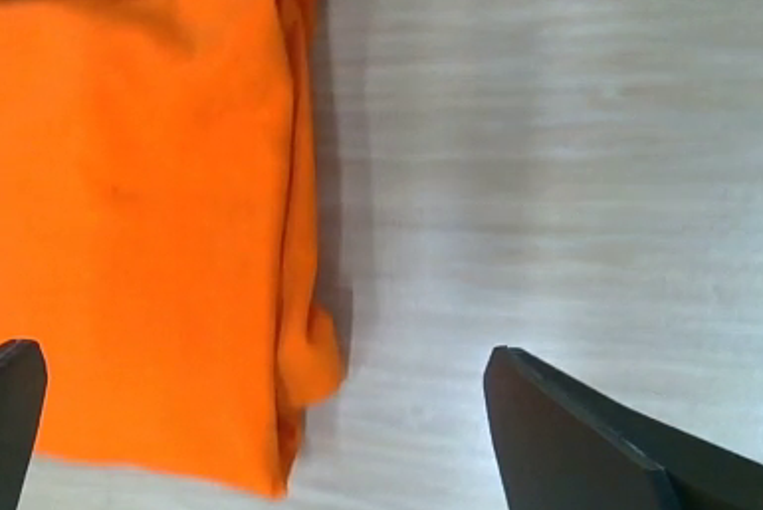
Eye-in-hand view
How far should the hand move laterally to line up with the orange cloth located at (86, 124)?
Probably 67mm left.
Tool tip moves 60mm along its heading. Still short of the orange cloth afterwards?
Yes.
